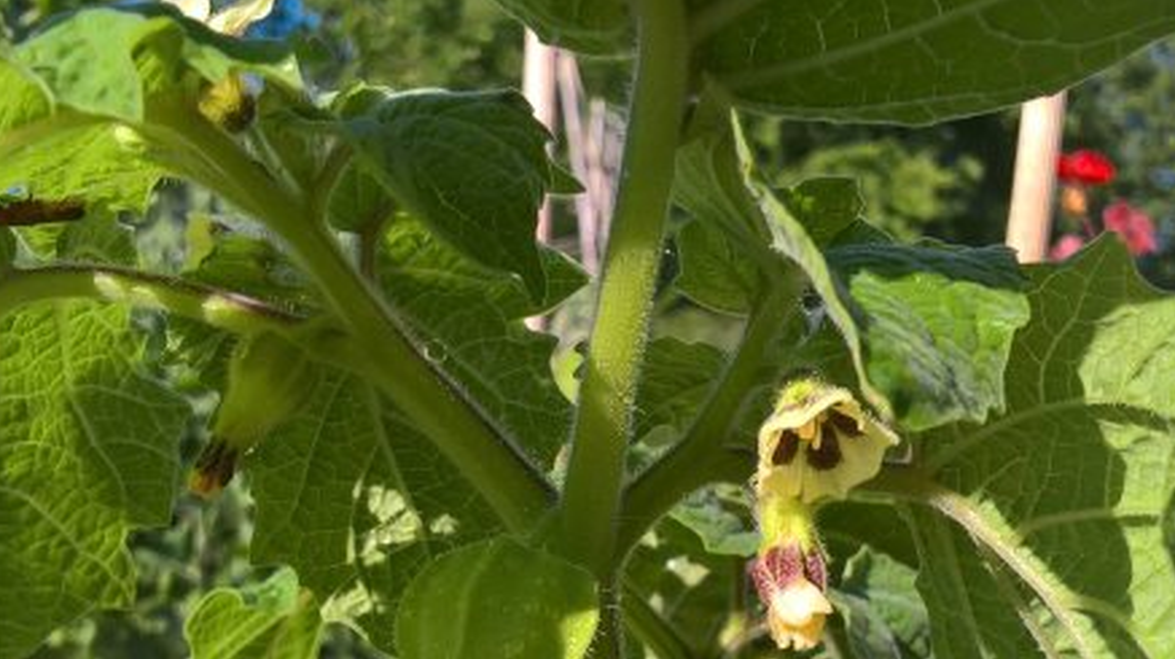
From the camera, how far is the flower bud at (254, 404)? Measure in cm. 35.5
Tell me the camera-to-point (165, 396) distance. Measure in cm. 39.6
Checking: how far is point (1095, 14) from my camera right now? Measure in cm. 33.1
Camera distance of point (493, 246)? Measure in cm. 32.4
